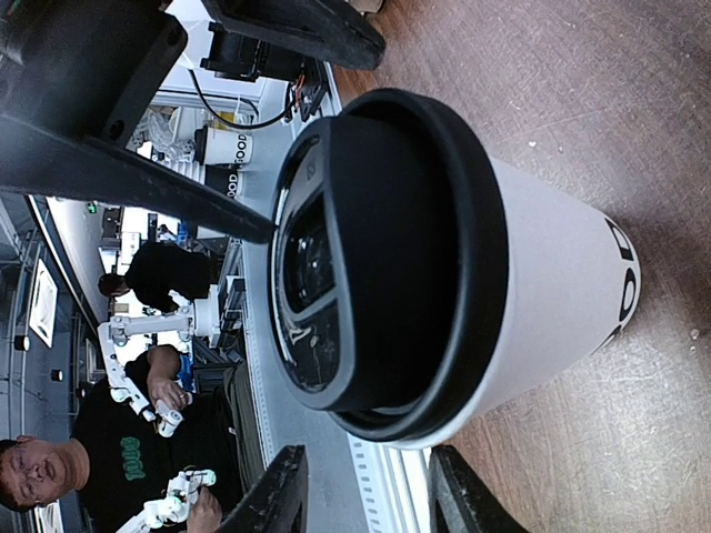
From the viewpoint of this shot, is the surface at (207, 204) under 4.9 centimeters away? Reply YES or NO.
NO

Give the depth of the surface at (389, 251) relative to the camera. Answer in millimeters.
Around 61 millimeters

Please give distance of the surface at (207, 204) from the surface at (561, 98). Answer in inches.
Around 6.7 inches

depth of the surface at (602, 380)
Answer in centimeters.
Around 13.8 centimeters

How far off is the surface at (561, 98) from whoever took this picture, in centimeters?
Around 15.7 centimeters

